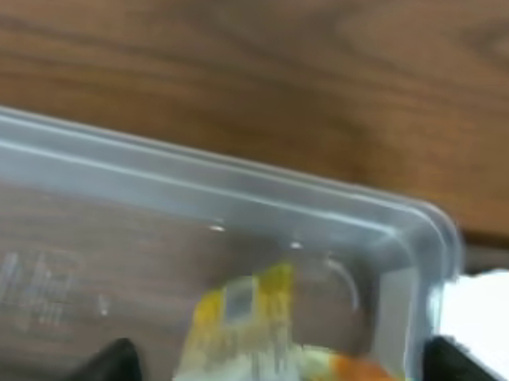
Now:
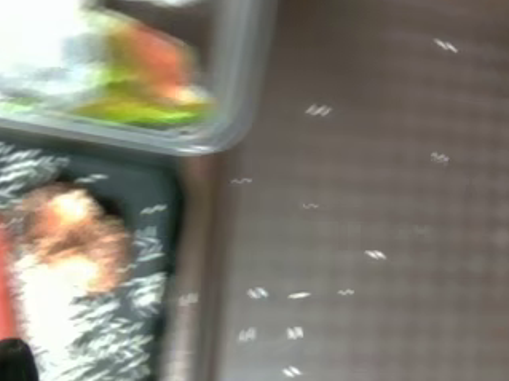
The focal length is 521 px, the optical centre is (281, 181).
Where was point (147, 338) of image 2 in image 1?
out of view
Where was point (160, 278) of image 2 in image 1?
out of view
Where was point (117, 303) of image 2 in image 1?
out of view
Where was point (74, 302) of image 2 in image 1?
out of view
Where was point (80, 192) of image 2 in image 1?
out of view
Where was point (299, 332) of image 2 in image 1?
out of view
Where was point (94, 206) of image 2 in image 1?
out of view
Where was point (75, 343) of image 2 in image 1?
out of view
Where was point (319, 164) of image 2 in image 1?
out of view
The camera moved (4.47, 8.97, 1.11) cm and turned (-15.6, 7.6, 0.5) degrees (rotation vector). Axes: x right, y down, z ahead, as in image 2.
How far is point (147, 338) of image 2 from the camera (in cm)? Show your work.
In image 1: out of view, so can't triangulate
Depth by eye ≈ 28.7 cm
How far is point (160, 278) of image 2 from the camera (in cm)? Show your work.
In image 1: out of view, so can't triangulate
Depth by eye ≈ 28.9 cm
